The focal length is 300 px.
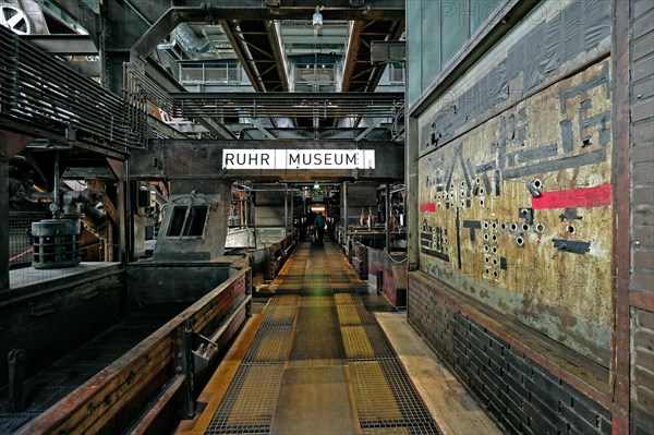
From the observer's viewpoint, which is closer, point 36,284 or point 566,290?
point 566,290

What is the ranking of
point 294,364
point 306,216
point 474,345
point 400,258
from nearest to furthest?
point 474,345, point 294,364, point 400,258, point 306,216

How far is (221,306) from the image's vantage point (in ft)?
13.2

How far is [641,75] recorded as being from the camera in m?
1.46

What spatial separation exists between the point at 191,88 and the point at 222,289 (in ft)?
52.2

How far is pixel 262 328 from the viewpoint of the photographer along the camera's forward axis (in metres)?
4.84

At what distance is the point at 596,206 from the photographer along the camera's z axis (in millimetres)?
1825

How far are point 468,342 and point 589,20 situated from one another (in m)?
2.75

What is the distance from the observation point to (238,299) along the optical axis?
490 cm

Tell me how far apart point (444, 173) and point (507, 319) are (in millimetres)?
1984

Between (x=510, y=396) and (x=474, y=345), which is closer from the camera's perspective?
(x=510, y=396)

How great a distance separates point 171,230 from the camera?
255 inches

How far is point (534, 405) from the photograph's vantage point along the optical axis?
2.13 meters

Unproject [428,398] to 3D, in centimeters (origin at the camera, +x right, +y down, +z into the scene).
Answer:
(99, 176, 295)

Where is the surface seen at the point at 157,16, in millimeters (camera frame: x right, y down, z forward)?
(-3566, -4220, 6359)

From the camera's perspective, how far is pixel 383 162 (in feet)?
20.3

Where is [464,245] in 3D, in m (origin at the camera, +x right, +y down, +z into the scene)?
(1.57, 0.32, 3.44)

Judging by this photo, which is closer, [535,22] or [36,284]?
[535,22]

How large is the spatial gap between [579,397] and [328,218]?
1081 inches

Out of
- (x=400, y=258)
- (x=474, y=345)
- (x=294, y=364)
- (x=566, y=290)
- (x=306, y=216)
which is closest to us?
(x=566, y=290)

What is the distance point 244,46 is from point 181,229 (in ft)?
16.2

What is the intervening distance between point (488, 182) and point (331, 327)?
3233mm

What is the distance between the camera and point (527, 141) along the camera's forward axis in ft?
7.88
